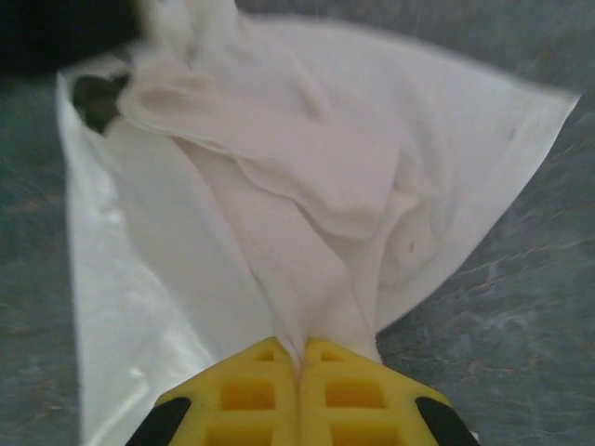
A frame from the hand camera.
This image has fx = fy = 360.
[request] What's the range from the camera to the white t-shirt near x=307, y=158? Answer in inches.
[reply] From the viewpoint of this photo, the white t-shirt near x=307, y=158 is 8.6 in away.
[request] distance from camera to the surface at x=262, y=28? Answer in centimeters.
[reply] Measured from the camera, the surface at x=262, y=28 is 27.5 cm away.
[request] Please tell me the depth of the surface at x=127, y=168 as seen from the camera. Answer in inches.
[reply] The camera sees the surface at x=127, y=168 at a depth of 10.1 in.
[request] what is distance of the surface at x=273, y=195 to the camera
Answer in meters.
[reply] Looking through the camera, the surface at x=273, y=195 is about 0.220 m away.
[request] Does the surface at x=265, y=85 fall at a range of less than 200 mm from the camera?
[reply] nope
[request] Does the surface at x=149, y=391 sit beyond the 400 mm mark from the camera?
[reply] nope
